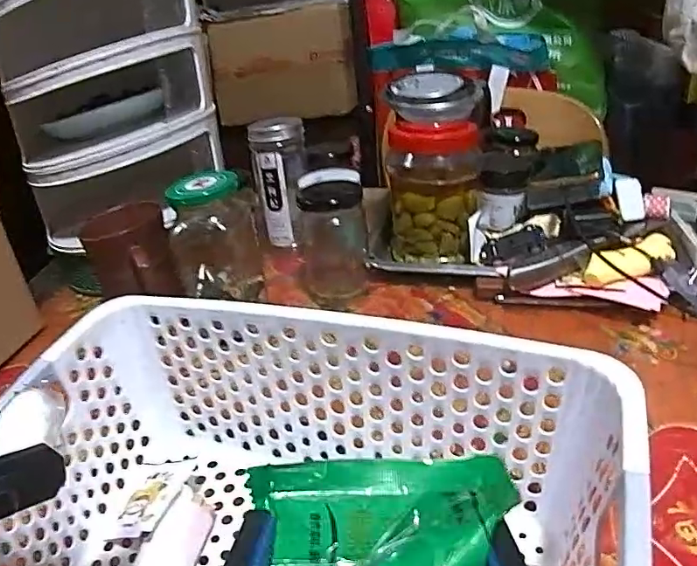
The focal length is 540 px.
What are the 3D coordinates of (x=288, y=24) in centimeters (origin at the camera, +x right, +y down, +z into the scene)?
(-10.4, -44.6, 83.7)

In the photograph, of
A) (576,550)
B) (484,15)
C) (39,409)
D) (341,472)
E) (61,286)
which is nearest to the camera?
(341,472)

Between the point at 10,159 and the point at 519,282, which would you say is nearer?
the point at 519,282

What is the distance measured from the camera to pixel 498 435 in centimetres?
26.8

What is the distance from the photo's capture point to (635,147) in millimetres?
926

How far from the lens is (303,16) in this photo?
828 mm

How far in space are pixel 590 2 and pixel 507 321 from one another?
0.748 metres

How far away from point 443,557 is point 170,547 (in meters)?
0.217

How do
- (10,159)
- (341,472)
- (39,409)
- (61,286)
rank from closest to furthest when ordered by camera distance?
1. (341,472)
2. (39,409)
3. (61,286)
4. (10,159)

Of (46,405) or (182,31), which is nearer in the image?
(46,405)

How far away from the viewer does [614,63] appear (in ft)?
2.911

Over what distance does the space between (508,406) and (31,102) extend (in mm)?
582

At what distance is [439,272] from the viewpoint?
513 mm

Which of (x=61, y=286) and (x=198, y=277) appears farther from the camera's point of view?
(x=61, y=286)

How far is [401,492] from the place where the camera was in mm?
120

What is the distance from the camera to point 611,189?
1.612ft

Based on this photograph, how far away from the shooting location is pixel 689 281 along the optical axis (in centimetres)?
44.6

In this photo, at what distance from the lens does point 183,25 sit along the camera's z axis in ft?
1.714

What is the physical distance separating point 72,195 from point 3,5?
0.770 ft

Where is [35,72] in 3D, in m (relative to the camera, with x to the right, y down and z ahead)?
(-0.317, -0.232, 0.455)

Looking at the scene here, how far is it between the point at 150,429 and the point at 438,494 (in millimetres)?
280

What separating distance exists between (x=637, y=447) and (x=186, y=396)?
27.2cm

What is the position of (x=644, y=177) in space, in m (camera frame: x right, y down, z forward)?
(0.575, -0.232, 0.935)
